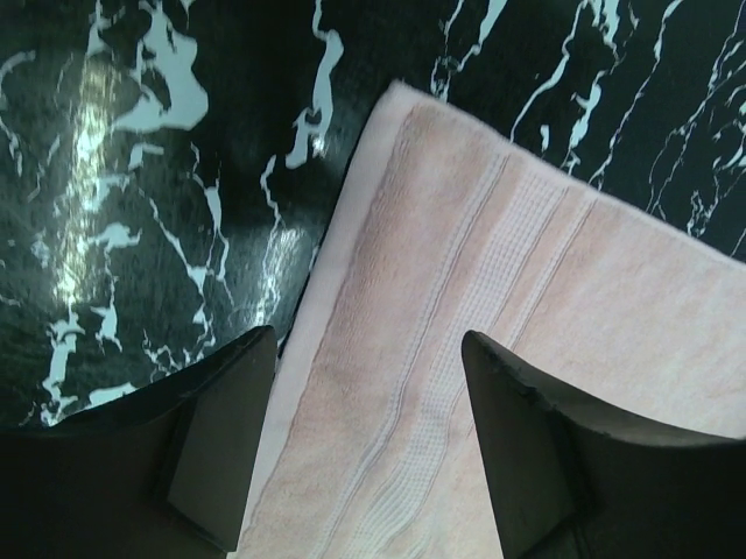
Query: Question for the scene: gripper goes 4cm ahead in its facing direction — is the flat towel @ (501, 268) still beyond it? Return a boolean.
Result: true
Query: Is the flat towel @ (501, 268) left or right of the gripper, and by how much, in cm? Reply in plain English.
Result: For the fingers to line up with the flat towel @ (501, 268), the hand should shift 6.9cm right.
